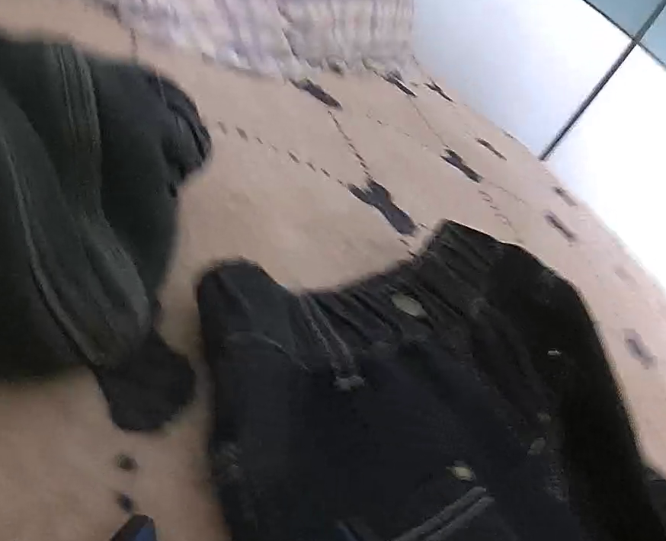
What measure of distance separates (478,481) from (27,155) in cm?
19.3

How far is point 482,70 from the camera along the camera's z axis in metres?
1.58

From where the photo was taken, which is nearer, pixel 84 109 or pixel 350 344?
pixel 84 109

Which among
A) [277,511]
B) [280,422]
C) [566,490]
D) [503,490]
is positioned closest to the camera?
[277,511]

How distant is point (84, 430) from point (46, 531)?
3.6 centimetres

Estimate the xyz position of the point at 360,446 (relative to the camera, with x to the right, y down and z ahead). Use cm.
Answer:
(1.0, 6.0, 18.9)

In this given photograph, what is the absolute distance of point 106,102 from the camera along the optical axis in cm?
17.5

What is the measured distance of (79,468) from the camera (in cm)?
14.2

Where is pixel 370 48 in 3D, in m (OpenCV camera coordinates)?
(0.062, -0.320, 0.775)

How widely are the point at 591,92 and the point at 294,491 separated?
64.15 inches

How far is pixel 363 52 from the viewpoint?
0.75m

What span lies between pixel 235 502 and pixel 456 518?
8.6cm

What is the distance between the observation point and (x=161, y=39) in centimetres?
45.9

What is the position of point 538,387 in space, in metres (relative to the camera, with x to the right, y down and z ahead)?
(0.113, 0.058, 0.292)

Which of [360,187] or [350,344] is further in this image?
[360,187]

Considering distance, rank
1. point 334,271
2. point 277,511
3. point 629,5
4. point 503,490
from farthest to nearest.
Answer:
1. point 629,5
2. point 334,271
3. point 503,490
4. point 277,511

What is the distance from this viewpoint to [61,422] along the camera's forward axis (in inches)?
5.86

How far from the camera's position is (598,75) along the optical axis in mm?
1446

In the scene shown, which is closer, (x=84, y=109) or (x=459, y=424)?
(x=84, y=109)

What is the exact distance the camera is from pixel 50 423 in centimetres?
14.6

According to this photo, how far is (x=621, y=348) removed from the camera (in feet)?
1.84

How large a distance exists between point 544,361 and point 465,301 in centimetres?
6.2

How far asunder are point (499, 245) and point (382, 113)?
35.0cm
